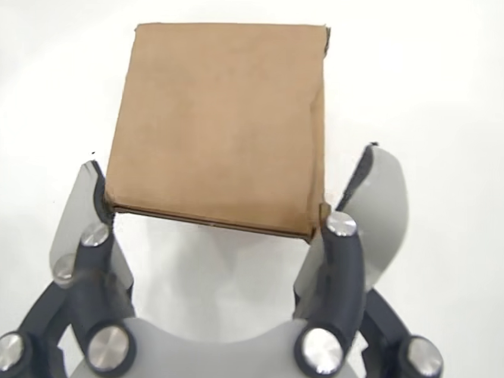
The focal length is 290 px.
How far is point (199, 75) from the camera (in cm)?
11.0
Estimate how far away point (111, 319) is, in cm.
6.4
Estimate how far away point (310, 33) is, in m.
0.11
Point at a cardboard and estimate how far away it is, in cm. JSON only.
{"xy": [220, 136], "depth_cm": 10.4}
